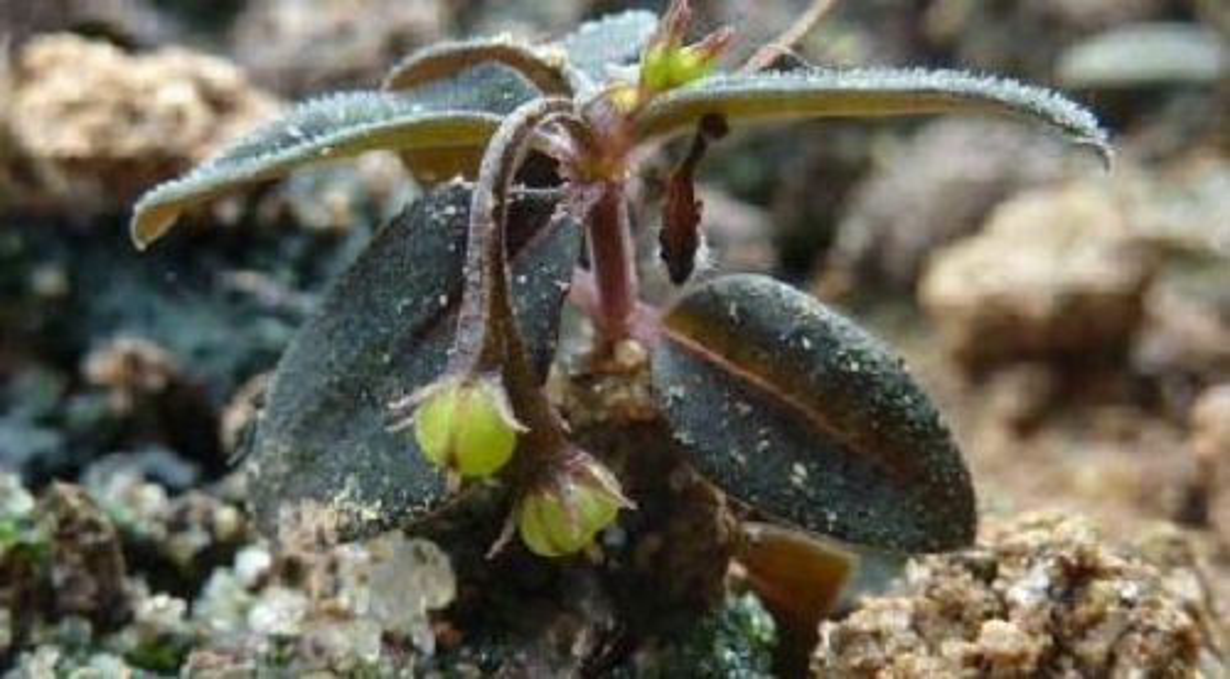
Operator: The reddish stem @ (613, 262) — depth? Give it in mm.
Robot: That's 115 millimetres.
Operator: The green fruit capsule @ (466, 429) — depth? Give it in mm.
Robot: That's 99 millimetres.
Operator: The broad green leaf @ (864, 99) — depth? Give it in mm.
Robot: That's 107 millimetres.
Operator: The drooping bud @ (569, 510) — depth? Give it in mm.
Robot: That's 102 millimetres.
Operator: The curved stem @ (493, 281) — depth? Give it in mm.
Robot: That's 101 millimetres.
Operator: How far is the curved stem @ (493, 281) located from the broad green leaf @ (864, 99)? Give it in mm.
Robot: Straight line: 15 millimetres.
